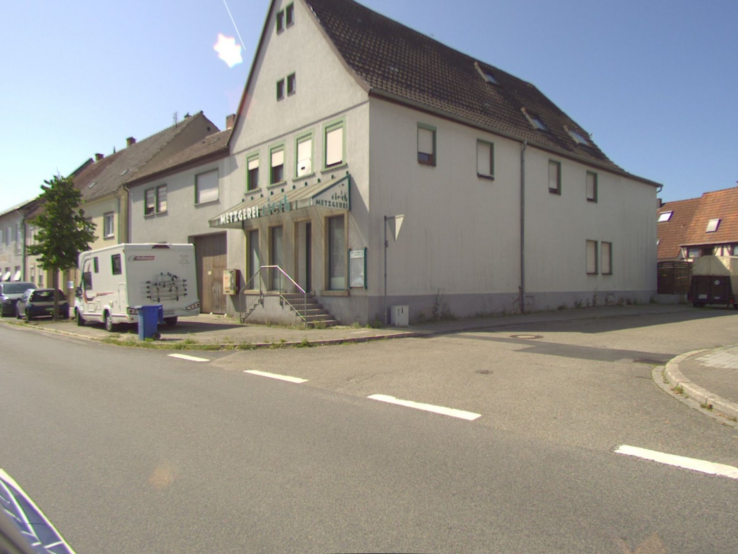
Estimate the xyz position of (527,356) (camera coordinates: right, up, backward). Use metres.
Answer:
(3.02, -1.47, -8.68)

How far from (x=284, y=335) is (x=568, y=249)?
45.2 ft

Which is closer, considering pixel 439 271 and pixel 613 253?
pixel 439 271

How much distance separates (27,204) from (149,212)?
25.1 meters

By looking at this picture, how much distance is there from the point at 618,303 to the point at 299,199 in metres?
17.5

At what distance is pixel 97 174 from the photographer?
39.6 metres

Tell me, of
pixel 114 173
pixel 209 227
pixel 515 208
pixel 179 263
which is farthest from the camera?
pixel 114 173

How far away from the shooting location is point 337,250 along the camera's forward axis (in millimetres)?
15425

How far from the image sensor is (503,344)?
404 inches

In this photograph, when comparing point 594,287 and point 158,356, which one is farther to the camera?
point 594,287

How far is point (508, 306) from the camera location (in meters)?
17.6

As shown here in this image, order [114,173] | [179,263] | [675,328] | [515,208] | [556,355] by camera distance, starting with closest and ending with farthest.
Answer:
[556,355], [675,328], [179,263], [515,208], [114,173]

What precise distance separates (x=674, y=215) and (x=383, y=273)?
4548 centimetres

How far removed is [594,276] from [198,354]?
60.4 feet

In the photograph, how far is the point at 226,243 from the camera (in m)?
20.1

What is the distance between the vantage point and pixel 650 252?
995 inches

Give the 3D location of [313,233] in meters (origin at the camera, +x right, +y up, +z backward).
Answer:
(-1.87, 1.44, -15.60)

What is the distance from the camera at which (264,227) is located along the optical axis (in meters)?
17.8

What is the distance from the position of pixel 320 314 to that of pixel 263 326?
207cm

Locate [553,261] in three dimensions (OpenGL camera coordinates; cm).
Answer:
(793, 67, -1953)

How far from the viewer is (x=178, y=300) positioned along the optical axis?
1557 centimetres

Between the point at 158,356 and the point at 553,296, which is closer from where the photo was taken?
the point at 158,356

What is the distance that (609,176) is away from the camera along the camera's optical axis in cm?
2265
